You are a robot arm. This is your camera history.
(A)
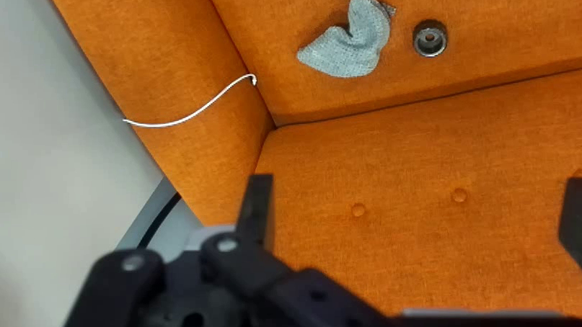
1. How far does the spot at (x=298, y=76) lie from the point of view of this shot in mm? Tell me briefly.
I'd estimate 1057 mm.
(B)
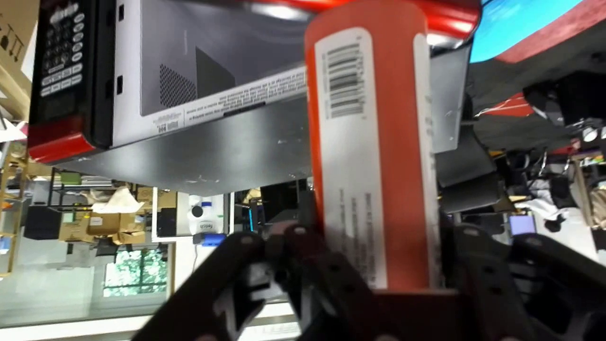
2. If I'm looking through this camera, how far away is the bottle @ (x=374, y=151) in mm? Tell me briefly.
Close to 116 mm.
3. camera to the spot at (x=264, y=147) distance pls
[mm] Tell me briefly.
Its depth is about 466 mm.
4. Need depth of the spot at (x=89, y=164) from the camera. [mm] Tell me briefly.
About 448 mm.
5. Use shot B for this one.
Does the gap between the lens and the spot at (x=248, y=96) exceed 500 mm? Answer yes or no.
no
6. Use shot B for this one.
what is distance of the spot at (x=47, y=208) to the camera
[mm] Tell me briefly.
Around 3171 mm.
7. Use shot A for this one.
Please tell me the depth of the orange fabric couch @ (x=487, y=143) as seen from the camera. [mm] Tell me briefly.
Maybe 870 mm.
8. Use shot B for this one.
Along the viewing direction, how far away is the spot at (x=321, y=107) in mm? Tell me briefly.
125 mm from the camera.
